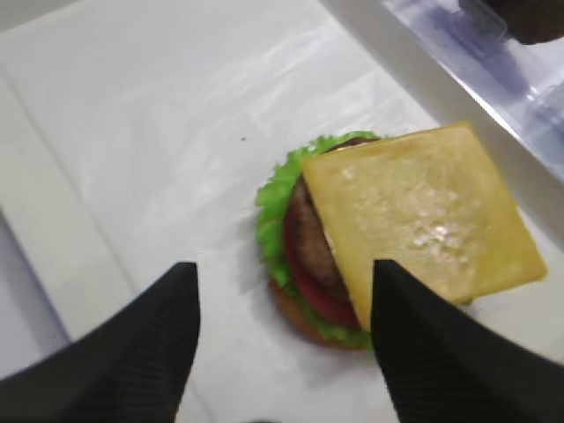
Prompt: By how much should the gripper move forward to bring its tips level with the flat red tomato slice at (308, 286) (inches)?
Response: Something like 2.5 inches.

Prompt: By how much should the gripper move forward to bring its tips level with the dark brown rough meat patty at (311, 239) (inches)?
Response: Something like 2.7 inches.

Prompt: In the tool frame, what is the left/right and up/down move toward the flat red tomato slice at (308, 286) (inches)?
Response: Shift 0.4 inches to the right and 1.6 inches down.

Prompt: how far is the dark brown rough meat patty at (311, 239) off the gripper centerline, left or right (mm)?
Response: Looks like 12 millimetres to the right.

